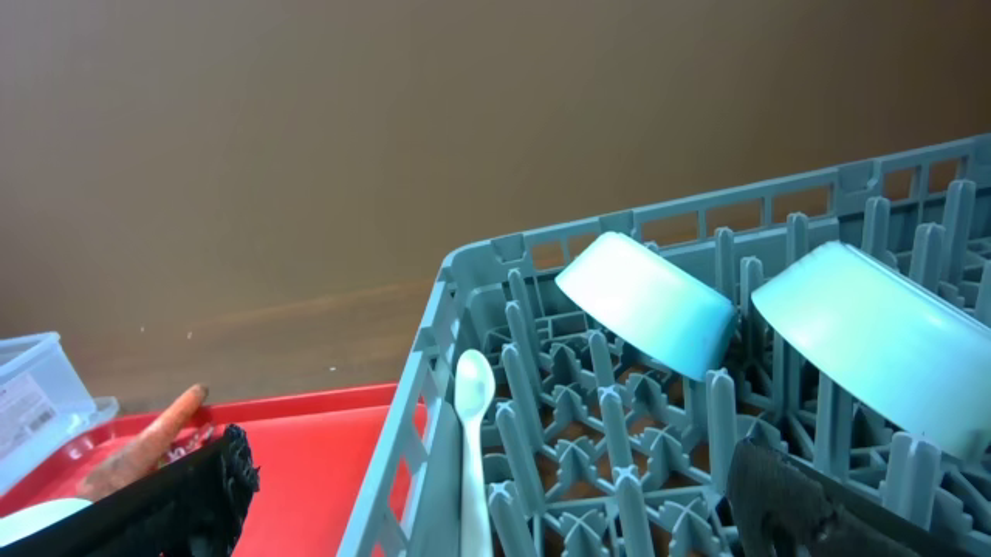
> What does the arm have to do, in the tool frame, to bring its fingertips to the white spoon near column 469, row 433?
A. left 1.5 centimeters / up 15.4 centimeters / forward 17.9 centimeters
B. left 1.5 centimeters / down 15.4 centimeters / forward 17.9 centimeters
B. left 1.5 centimeters / down 15.4 centimeters / forward 17.9 centimeters
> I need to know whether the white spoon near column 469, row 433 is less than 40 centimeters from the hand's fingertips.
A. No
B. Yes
B. Yes
